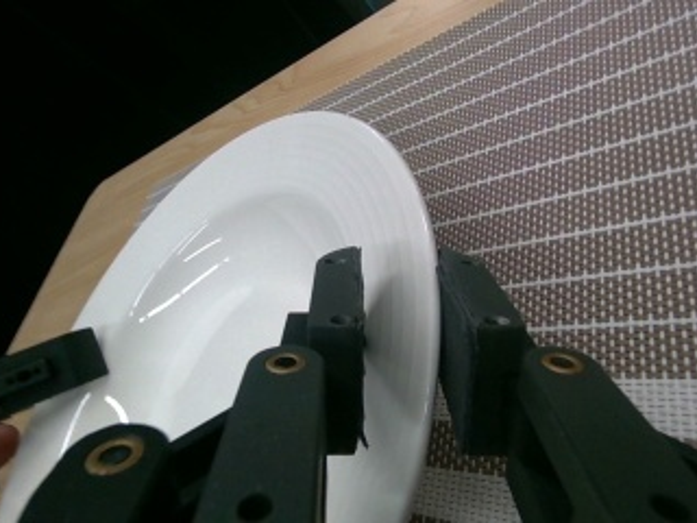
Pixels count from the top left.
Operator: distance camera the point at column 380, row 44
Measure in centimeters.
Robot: 24.0 centimeters
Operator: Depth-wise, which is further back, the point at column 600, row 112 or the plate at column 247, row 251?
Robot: the plate at column 247, row 251
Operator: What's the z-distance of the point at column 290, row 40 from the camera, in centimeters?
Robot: 124.6 centimeters
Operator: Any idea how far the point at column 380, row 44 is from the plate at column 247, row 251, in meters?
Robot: 0.128 meters
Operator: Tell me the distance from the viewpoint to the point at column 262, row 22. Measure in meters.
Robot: 1.189 meters
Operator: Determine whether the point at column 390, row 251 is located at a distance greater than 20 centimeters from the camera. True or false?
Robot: false
